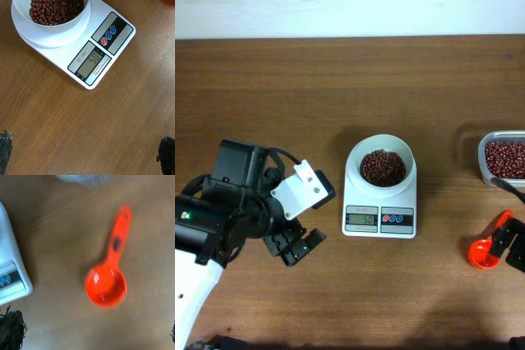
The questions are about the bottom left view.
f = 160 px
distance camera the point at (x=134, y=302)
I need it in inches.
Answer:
Depth: 9.4 in.
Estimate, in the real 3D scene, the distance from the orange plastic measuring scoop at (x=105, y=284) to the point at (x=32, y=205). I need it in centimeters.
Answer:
Roughly 19.1 cm.
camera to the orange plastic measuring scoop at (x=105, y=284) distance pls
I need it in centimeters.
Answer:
Its depth is about 25.1 cm.
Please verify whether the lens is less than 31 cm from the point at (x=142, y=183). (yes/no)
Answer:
yes
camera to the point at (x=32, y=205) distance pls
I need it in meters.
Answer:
Its depth is about 0.291 m.
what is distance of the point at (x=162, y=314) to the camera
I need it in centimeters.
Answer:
The depth is 22.5 cm.
